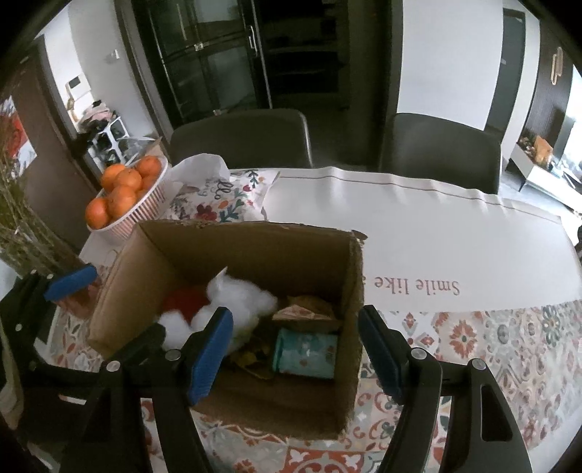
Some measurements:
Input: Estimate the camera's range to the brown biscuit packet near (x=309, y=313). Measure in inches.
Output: 8.6 inches
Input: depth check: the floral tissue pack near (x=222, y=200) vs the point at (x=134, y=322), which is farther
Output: The floral tissue pack near (x=222, y=200)
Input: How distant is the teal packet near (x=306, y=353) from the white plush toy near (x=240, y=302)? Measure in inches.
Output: 3.5 inches
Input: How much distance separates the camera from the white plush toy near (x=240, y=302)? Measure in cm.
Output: 22.0 centimeters
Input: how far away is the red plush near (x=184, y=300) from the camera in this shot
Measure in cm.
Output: 24.2 centimeters
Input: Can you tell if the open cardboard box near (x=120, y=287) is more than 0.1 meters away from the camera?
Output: Yes
